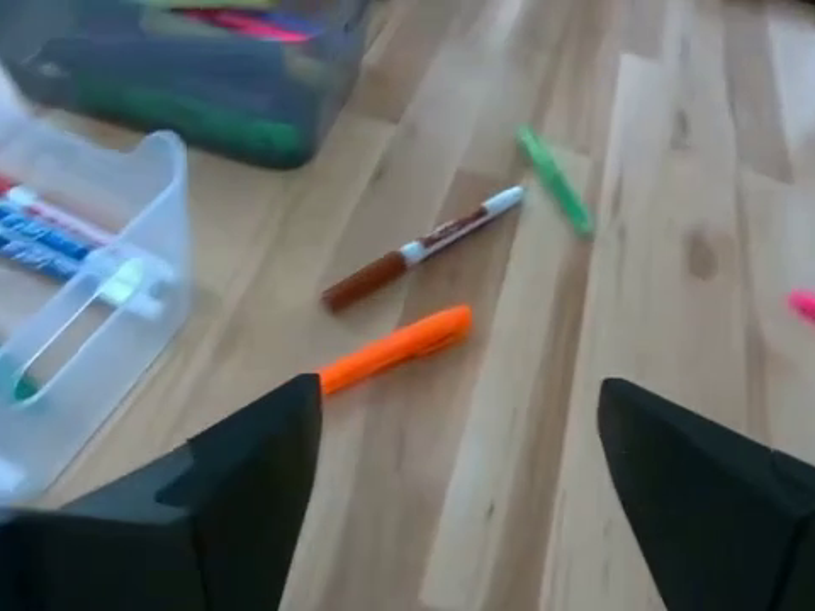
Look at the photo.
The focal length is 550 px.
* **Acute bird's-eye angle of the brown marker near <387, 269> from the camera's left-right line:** 41°
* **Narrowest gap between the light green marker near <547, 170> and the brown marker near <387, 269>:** 1 in
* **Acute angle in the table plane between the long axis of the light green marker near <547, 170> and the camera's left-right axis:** 73°
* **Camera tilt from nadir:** 35°
